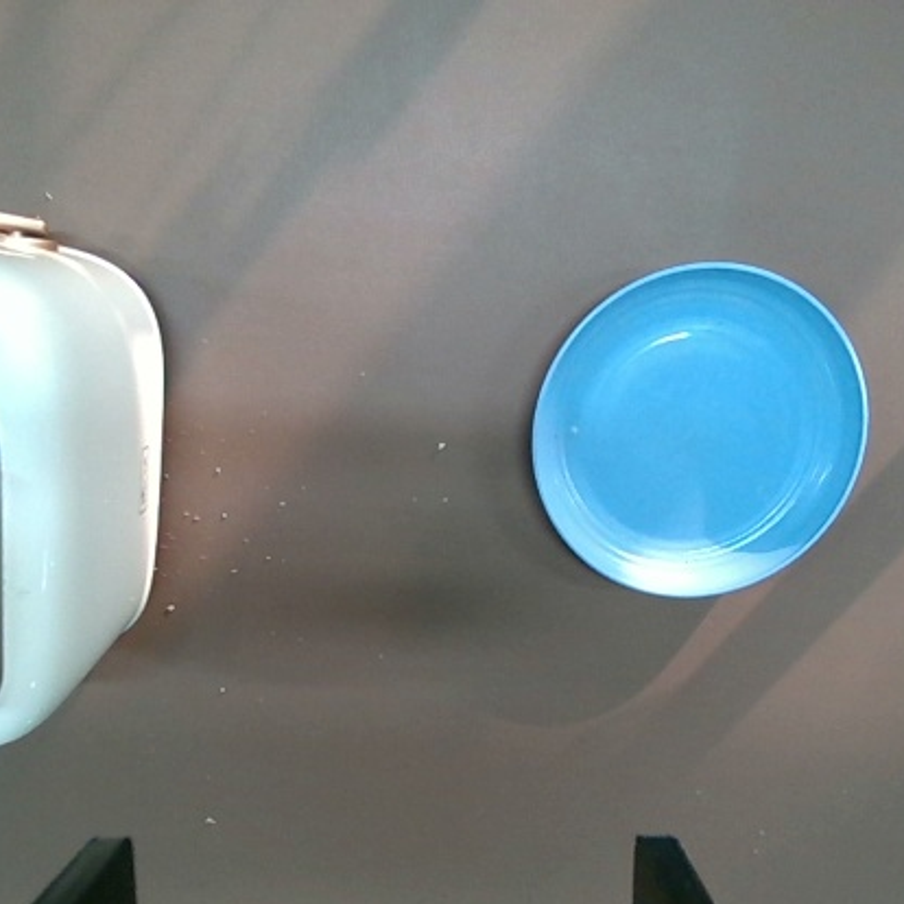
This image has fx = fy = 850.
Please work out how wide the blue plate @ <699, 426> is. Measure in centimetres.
Approximately 19.9 cm.
